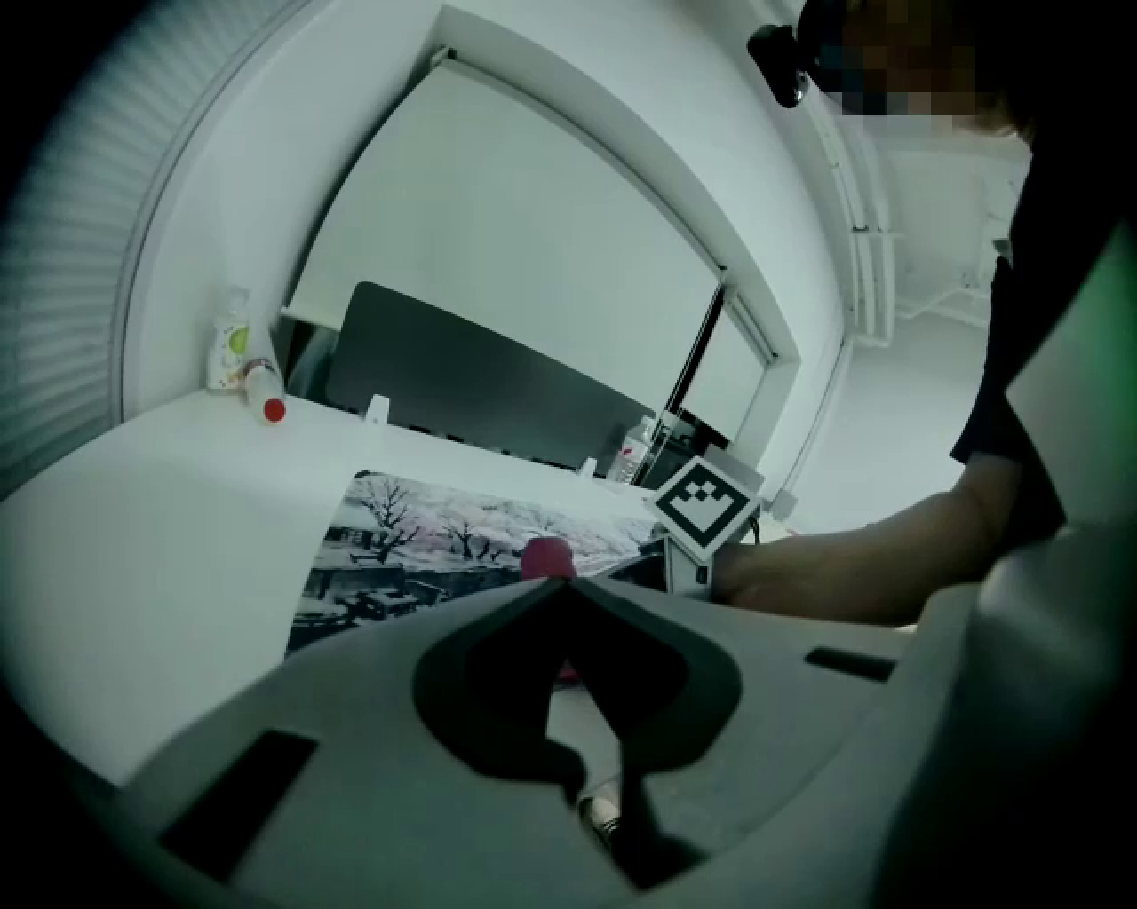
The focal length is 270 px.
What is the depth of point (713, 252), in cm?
90.7
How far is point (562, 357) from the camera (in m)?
0.790
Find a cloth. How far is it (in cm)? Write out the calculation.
Position in the image: (548, 558)
Opposite edges: (520, 559), (572, 556)
Apparent span = √((572 − 520)² + (559 − 556)²) = 52 px
Physical span ≈ 5.0 cm
Distance from the camera = focal length × physical span ÷ apparent span = 270 × 5.0 ÷ 52 = 26.0 cm
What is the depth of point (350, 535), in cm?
21.3
